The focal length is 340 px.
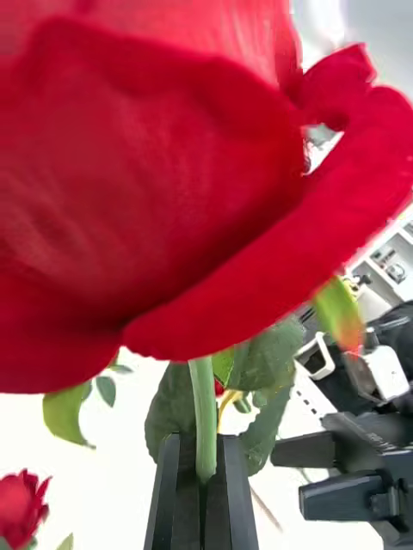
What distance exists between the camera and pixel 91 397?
20.24 inches

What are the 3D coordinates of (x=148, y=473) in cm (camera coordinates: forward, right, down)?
(48.2, -8.1, 28.7)

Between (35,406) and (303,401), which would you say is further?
(303,401)

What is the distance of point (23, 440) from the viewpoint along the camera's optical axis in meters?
0.410

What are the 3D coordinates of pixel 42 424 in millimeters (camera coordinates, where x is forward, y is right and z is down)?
(437, -211, 196)

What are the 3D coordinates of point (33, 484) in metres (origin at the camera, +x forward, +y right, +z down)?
(0.338, -0.174, 0.213)

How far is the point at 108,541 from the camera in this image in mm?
390

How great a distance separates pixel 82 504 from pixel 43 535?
0.051 m

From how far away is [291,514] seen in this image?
1.935 feet

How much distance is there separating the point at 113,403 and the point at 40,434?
0.121 metres

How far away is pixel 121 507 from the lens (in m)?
0.426

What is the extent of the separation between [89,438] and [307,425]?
0.508 m

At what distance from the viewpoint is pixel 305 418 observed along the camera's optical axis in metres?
0.765

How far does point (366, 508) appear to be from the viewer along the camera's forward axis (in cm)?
23.5

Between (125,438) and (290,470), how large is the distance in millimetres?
366

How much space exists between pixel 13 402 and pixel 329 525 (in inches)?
24.02

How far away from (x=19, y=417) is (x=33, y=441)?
3.6 cm

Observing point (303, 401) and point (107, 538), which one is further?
point (303, 401)

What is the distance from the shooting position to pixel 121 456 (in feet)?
1.558

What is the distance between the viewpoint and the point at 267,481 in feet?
2.006
